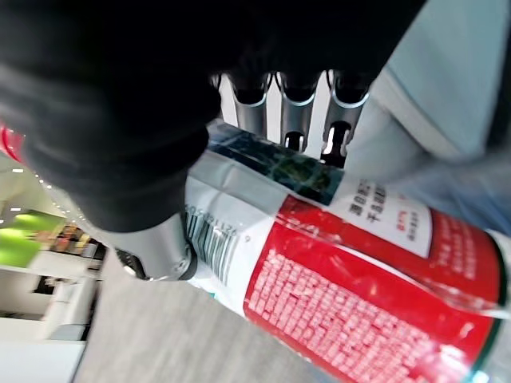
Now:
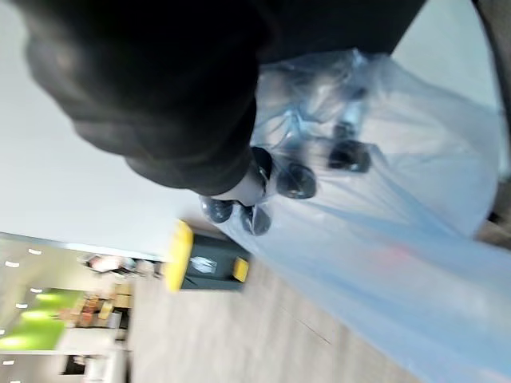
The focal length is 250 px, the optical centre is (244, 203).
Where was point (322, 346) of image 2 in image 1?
hidden
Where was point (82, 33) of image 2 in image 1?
on the gripper
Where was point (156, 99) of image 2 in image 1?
on the gripper
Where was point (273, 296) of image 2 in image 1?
hidden
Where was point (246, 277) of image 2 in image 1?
hidden
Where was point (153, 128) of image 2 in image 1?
on the gripper
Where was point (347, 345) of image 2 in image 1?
hidden
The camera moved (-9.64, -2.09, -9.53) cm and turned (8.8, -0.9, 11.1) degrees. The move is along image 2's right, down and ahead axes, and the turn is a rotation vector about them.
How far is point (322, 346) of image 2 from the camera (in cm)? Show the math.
Match in image 1: hidden, so can't triangulate
Depth ≈ 79.4 cm
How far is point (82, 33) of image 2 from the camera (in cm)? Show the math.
Match in image 1: it moves with the camera, so can't triangulate
Depth ≈ 5.0 cm
